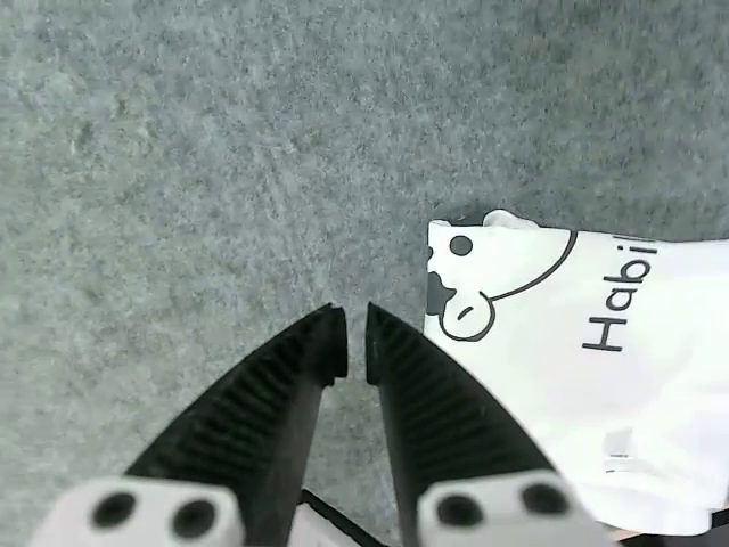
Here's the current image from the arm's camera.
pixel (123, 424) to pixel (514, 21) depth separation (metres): 0.04
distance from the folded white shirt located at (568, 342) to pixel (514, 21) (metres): 0.15
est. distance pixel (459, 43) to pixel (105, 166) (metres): 0.18
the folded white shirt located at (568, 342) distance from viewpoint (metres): 0.25
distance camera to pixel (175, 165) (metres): 0.25
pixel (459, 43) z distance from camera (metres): 0.24
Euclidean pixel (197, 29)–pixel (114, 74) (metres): 0.04
